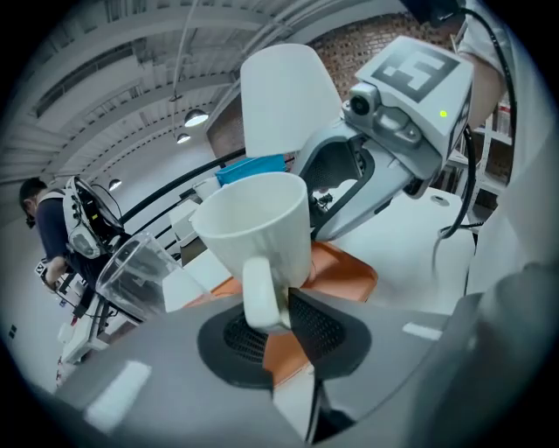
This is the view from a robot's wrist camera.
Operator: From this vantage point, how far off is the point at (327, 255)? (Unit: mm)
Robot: Around 163 mm.
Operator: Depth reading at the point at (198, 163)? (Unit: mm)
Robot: Around 4735 mm.
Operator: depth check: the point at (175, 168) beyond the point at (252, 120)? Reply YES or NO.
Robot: YES.
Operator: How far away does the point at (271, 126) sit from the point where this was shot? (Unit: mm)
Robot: Around 167 mm.
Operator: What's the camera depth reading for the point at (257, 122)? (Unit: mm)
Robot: Around 175 mm.
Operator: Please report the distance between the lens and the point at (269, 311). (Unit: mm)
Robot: Around 61 mm.
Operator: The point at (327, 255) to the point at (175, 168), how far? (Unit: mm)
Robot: Around 6153 mm.
